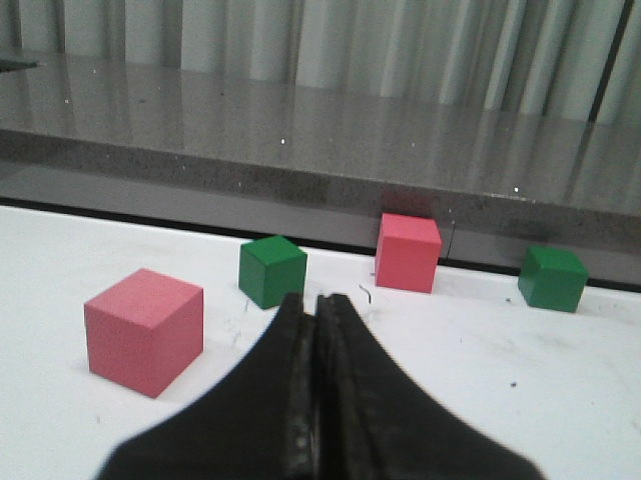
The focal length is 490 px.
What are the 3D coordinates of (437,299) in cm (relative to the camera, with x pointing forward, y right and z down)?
(51.5, 12.1, 8.6)

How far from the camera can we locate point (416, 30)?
1.107 meters

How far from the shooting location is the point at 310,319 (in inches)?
4.71

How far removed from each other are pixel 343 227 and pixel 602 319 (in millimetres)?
291

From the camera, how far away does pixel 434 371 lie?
1.330ft

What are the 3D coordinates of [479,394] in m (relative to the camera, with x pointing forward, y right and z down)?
(0.385, 0.123, 0.138)

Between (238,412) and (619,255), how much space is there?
1.986 feet

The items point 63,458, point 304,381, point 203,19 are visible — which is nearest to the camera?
point 304,381

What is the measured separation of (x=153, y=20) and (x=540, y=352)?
1.098m

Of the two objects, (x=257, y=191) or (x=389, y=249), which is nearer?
(x=389, y=249)

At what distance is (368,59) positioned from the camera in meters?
1.140

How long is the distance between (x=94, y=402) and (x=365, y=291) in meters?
0.271

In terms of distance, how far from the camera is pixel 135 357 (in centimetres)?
34.1

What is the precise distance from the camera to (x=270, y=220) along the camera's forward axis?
59.3cm

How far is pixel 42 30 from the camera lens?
1183 mm

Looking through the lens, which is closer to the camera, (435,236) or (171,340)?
(171,340)

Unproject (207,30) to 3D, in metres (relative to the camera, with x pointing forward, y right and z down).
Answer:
(1.149, -0.264, -0.436)

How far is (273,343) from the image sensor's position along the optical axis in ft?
0.310

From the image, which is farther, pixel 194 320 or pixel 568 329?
pixel 568 329

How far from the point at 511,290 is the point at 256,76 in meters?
0.826

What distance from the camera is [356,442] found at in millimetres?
67

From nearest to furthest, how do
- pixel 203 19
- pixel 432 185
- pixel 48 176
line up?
pixel 432 185
pixel 48 176
pixel 203 19

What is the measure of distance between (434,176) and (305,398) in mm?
538
